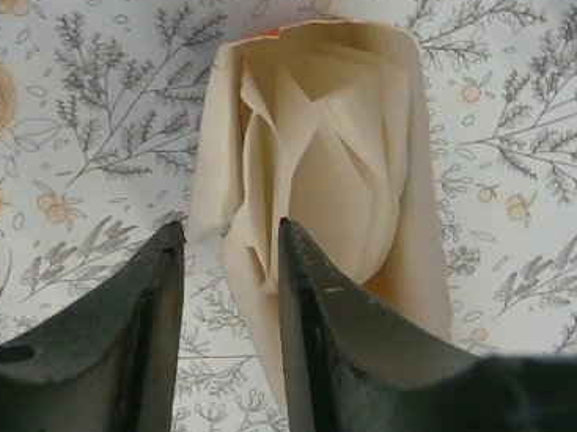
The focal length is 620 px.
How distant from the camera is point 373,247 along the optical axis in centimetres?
20.9

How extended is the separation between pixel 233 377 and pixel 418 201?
0.192 m

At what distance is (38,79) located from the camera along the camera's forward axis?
296 millimetres

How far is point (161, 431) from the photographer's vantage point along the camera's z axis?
106 mm

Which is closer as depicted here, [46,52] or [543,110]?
[46,52]

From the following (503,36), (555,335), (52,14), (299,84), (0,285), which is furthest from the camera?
(555,335)

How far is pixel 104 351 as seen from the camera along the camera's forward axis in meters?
0.074

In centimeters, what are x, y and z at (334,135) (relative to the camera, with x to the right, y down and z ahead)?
(1.4, -2.6, 19.8)

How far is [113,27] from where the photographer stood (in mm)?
291

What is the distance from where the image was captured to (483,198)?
1.096ft

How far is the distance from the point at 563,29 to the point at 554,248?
0.382 ft

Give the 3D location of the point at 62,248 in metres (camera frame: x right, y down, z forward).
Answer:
(-0.122, 0.018, 0.325)

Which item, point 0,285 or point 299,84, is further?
point 0,285

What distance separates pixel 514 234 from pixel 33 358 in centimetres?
31.0

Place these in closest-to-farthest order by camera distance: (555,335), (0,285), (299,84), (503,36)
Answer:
1. (299,84)
2. (503,36)
3. (0,285)
4. (555,335)

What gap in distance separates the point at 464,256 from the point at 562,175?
66 millimetres

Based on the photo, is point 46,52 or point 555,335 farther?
point 555,335

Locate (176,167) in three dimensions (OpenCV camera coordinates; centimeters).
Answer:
(-5.8, -2.5, 31.6)

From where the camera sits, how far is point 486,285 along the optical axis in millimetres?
350

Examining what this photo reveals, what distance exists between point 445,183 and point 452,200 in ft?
0.034

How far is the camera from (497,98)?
31.8cm

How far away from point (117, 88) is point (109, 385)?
10.24 inches

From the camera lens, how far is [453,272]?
13.63 inches
